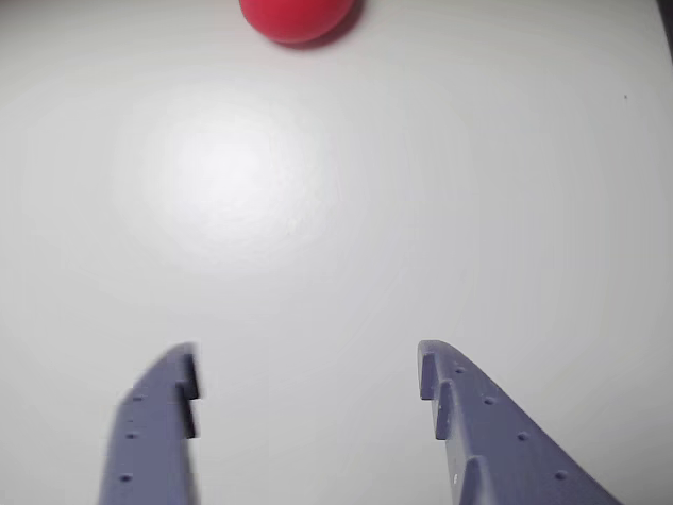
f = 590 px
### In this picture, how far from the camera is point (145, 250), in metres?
0.294m from the camera.

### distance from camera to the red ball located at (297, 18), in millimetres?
Somewhere near 253mm.

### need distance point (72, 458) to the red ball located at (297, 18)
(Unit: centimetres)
Around 27.0cm.

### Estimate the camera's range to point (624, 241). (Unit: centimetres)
About 28.3cm.

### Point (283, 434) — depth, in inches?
Point (283, 434) sits about 11.1in away.

